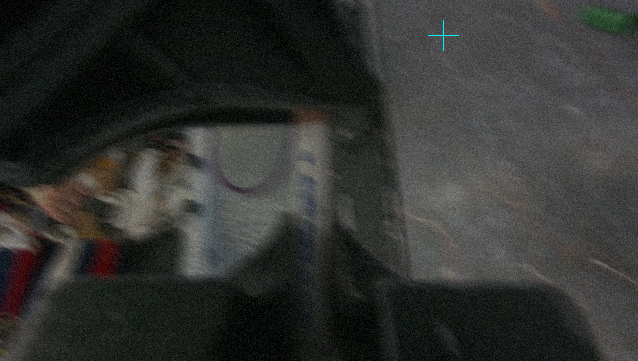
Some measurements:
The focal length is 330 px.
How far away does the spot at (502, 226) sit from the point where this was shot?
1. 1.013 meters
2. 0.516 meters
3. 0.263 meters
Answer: 3.
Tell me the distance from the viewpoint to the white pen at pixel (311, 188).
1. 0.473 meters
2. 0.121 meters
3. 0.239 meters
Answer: 2.
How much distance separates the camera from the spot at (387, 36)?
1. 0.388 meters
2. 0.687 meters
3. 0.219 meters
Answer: 1.
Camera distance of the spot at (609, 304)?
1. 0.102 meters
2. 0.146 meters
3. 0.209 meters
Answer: 3.
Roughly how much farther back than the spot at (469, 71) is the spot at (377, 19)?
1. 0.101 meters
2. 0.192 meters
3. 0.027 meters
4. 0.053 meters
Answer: 1.
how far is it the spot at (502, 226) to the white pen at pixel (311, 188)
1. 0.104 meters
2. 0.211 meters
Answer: 2.
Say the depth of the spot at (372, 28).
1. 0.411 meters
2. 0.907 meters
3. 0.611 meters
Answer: 1.
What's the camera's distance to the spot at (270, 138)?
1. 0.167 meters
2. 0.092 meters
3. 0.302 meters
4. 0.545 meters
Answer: 4.
